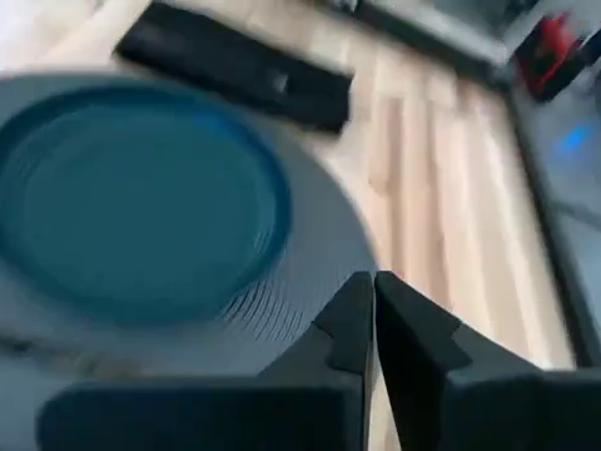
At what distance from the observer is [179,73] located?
0.389 meters

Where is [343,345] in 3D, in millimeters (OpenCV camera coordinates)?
(7, 20, 66)

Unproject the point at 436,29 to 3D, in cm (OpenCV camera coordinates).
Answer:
(22.3, -32.0, 64.6)

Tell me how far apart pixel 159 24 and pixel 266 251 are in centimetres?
26.9

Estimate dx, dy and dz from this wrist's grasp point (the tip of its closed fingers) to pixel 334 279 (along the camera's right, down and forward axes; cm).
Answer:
(0.9, 2.4, 20.7)

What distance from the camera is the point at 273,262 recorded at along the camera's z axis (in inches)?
11.91

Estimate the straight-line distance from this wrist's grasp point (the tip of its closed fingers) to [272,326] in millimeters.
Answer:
180

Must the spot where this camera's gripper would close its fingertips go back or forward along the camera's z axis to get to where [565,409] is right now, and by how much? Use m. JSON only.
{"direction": "back", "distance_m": 0.075}

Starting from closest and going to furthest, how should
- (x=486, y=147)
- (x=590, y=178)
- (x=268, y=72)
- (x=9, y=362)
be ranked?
(x=9, y=362) < (x=268, y=72) < (x=486, y=147) < (x=590, y=178)

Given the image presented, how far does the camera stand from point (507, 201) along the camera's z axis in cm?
46.1

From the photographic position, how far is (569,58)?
6.724 ft

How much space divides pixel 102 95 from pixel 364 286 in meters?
0.303

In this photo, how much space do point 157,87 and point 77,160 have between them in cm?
8.6

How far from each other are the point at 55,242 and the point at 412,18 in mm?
603

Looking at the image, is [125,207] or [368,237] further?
[368,237]

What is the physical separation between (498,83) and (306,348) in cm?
68.1

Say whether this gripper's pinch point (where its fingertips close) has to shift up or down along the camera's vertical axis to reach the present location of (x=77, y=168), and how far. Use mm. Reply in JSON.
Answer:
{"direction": "up", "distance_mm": 58}

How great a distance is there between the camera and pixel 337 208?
36.1 cm

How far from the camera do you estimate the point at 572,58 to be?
205.2 cm

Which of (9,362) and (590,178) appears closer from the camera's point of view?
(9,362)

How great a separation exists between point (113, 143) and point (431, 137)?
0.348 metres

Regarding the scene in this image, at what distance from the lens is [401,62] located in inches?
22.37

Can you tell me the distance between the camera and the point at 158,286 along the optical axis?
267 millimetres

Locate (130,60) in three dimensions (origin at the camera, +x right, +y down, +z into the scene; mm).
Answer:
(-156, -152, 386)

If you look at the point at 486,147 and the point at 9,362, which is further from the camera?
the point at 486,147

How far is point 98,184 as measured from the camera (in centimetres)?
29.4

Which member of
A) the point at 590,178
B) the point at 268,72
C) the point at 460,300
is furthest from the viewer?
the point at 590,178
